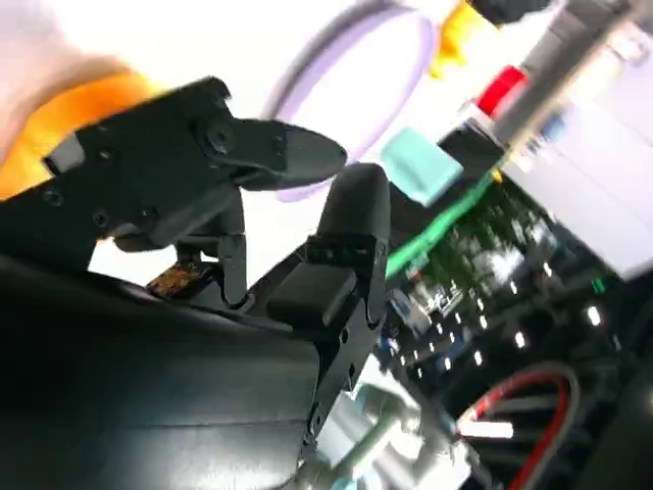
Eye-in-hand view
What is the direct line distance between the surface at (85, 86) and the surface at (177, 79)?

About 4.8 centimetres

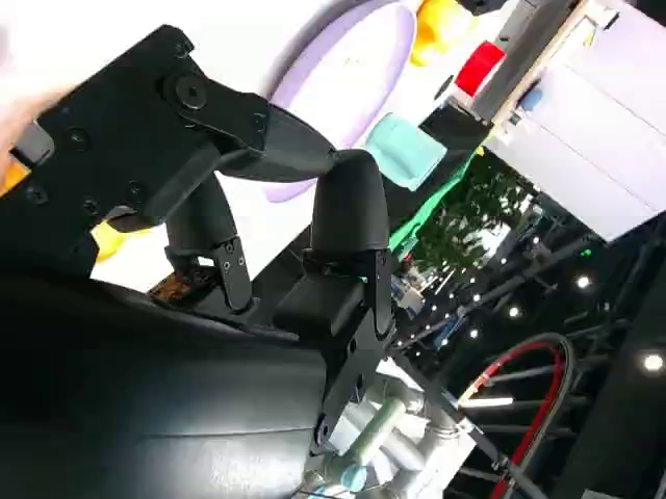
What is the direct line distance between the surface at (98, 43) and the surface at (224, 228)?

About 10.4 centimetres

